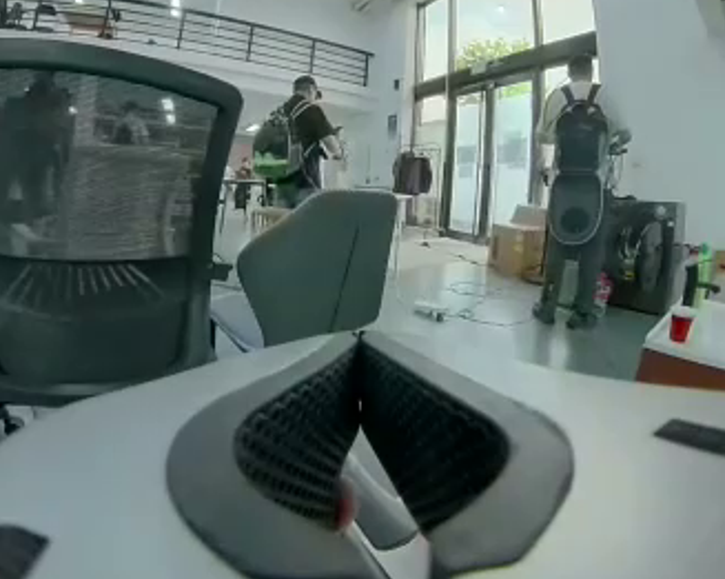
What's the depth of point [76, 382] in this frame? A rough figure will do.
Roughly 19 in.
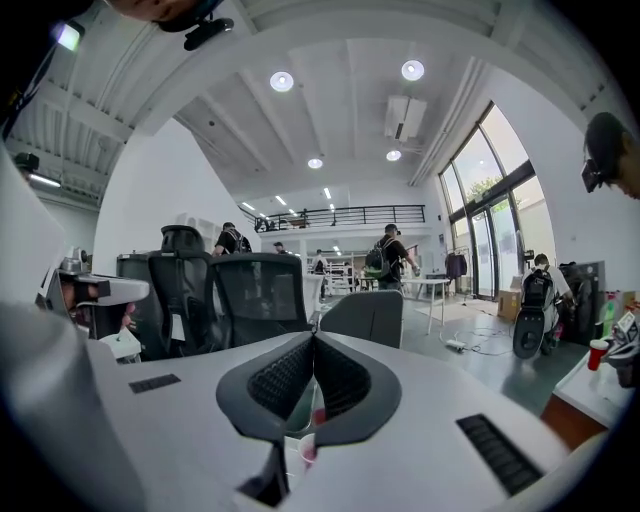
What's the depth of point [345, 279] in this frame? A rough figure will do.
Roughly 179 in.
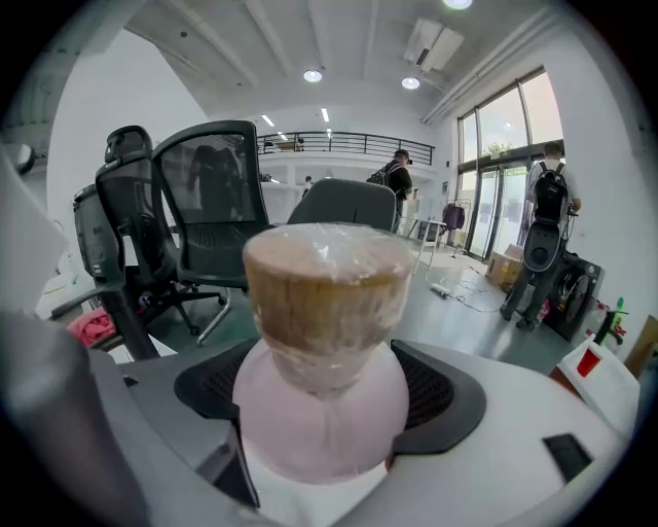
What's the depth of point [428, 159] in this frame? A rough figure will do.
Roughly 161 in.
